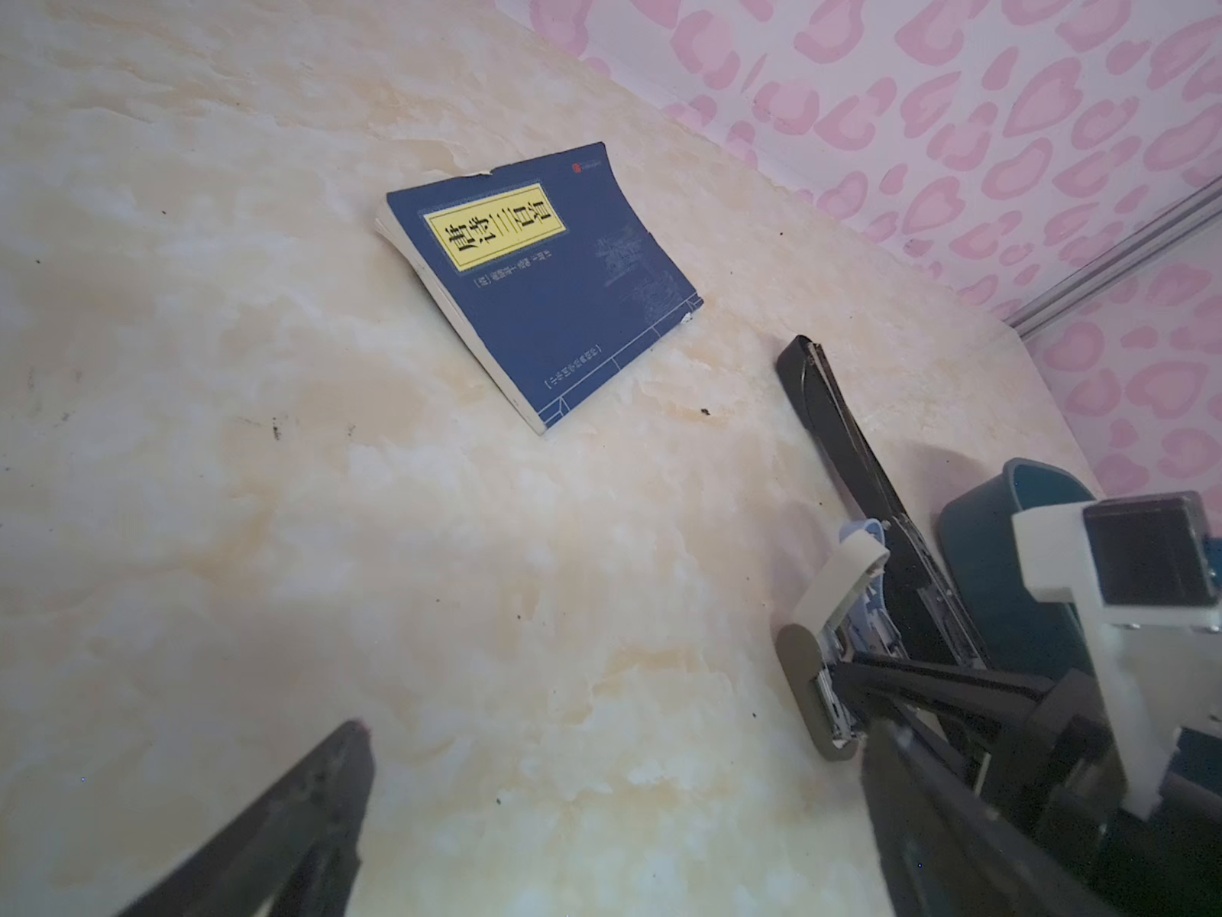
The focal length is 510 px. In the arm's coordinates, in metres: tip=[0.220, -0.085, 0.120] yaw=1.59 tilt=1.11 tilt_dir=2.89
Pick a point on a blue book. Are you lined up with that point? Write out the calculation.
Blue book: at (557, 288)
Spot straight below the gripper: (446, 784)
Offset right in the image ≈ 0.020 m
Offset up in the image ≈ 0.232 m
Image right, in the arm's axes = (cos(yaw), sin(yaw)) = (cos(1.59), sin(1.59)) = (-0.019, 1.000)
Image up, in the arm's axes = (-sin(yaw), cos(yaw)) = (-1.000, -0.019)
Move = offset right * image right + offset up * image up = 0.020 * (-0.019, 1.000) + 0.232 * (-1.000, -0.019) = (-0.232, 0.016) m
New position = tip + move = (0.220, -0.085) + (-0.232, 0.016) = (-0.012, -0.069) m
Length of the move = sqrt((-0.232)^2 + 0.016^2) = 0.233 m
Lined up (within 0.02 m)? 0.233 >= 0.02, so no
